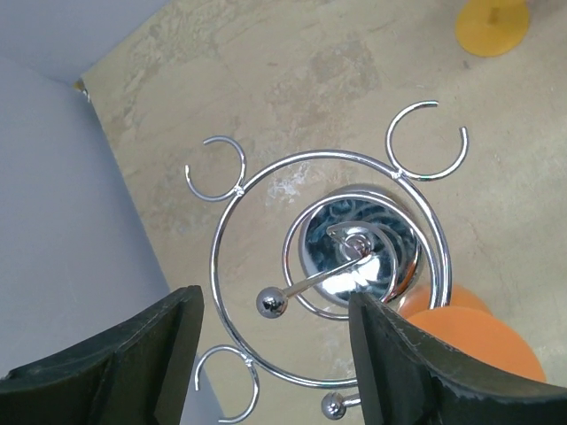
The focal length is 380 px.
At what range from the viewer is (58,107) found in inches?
22.89

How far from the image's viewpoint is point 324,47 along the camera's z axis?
1.587ft

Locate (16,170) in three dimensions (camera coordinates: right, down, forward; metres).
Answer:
(-0.324, -0.051, 0.466)

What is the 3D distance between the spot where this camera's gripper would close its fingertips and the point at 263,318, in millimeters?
366

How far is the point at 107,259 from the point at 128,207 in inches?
3.90

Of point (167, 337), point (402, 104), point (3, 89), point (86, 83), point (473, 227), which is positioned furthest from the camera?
point (86, 83)

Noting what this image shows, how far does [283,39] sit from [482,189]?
314mm

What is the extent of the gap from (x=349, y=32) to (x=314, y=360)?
412 mm

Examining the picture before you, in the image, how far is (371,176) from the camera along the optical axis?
1.496 feet

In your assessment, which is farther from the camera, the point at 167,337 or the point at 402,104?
the point at 402,104

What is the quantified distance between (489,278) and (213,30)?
0.483 meters

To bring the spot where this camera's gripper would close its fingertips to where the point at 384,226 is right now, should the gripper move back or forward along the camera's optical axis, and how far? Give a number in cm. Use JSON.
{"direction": "forward", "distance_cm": 28.1}

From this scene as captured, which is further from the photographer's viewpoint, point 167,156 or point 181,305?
point 167,156

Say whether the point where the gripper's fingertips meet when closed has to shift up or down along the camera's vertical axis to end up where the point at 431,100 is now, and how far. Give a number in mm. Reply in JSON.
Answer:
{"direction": "up", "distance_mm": 156}

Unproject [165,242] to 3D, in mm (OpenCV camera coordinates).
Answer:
(-171, 43, 554)

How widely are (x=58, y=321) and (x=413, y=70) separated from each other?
492 millimetres

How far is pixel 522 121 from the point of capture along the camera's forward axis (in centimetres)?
40.2

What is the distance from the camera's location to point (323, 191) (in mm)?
476

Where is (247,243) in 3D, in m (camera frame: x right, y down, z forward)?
(-0.047, 0.042, 0.509)

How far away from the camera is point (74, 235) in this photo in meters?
0.491

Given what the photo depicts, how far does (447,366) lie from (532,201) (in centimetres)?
41.3

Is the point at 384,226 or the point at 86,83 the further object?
the point at 86,83

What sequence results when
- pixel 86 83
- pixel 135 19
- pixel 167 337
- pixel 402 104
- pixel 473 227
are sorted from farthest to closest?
pixel 86 83, pixel 135 19, pixel 402 104, pixel 473 227, pixel 167 337

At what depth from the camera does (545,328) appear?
0.386 m

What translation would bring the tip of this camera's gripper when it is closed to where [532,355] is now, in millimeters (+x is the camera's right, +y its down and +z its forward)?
(119, 40, 22)

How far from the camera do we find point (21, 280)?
40.5 cm

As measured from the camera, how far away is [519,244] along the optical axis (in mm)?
398
